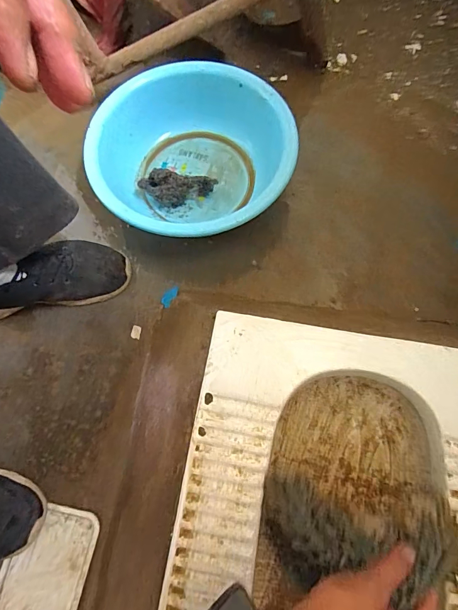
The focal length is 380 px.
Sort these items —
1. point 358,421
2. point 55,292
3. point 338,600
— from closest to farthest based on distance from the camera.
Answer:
point 338,600, point 358,421, point 55,292

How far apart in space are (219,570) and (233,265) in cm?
45.5

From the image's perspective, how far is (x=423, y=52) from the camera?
2.738 ft

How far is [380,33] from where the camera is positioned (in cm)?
85.4

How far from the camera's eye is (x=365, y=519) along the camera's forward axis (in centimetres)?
40.1

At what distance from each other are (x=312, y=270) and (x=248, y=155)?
278mm

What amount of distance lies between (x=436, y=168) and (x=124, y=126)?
24.09 inches

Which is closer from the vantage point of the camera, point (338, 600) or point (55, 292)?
point (338, 600)

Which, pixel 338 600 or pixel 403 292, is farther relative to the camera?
pixel 403 292

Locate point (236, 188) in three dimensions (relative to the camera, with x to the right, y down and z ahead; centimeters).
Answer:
(1.4, -22.9, 74.4)

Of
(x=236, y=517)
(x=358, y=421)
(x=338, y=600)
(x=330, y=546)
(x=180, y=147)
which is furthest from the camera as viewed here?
(x=180, y=147)

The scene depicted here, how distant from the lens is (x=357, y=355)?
0.496 m

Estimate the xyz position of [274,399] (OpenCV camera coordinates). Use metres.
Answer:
(0.058, 0.121, 0.483)

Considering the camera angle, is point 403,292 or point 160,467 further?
point 403,292

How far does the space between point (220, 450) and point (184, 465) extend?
0.168 ft

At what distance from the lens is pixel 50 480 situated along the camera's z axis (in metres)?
0.580

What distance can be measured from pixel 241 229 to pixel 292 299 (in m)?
0.165

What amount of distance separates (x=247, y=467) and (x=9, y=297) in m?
0.457

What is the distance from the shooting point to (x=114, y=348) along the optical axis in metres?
0.648

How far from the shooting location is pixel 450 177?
0.725 metres

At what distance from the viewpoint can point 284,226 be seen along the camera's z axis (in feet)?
2.347

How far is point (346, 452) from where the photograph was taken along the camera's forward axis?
1.827ft

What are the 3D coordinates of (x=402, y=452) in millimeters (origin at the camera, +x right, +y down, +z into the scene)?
(247, 210, 537)
